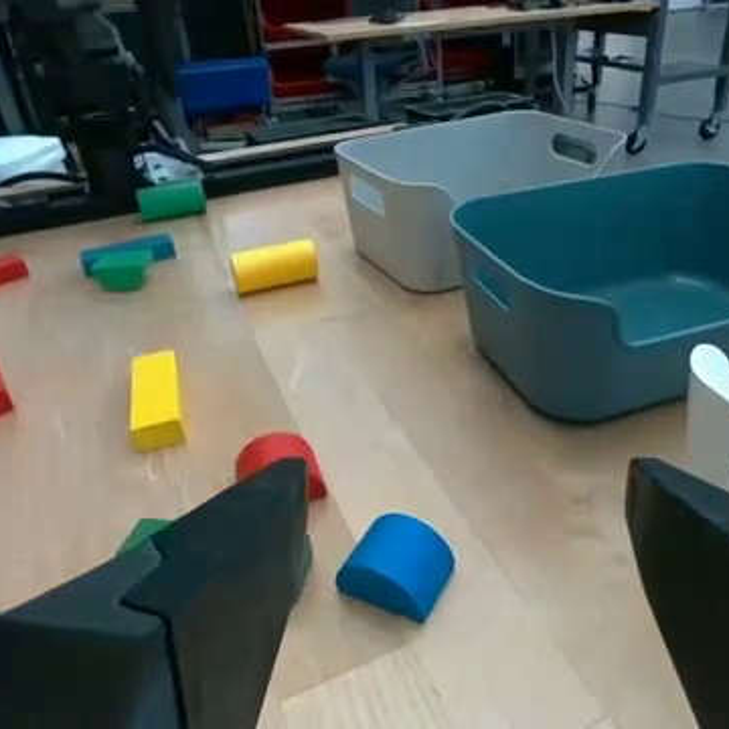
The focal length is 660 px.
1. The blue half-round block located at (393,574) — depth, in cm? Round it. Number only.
23
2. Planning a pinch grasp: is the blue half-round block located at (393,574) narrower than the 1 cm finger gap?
nope
